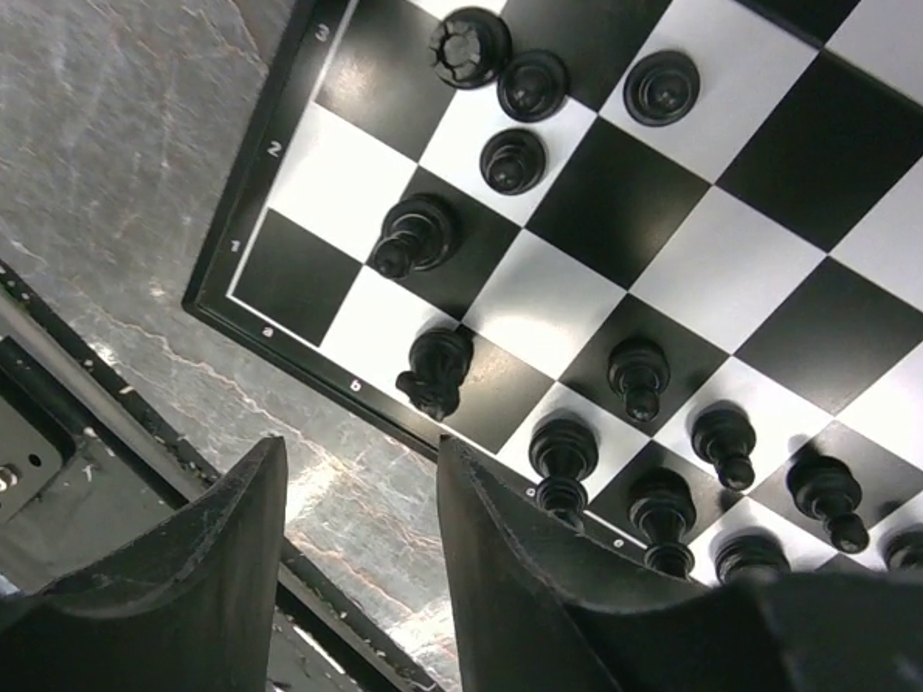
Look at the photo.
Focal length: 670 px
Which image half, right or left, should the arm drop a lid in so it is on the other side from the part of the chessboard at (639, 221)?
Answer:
left
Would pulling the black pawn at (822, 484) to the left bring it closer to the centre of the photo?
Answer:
yes
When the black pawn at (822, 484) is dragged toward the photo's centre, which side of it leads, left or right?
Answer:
left
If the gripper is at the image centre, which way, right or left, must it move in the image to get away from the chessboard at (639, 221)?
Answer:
left
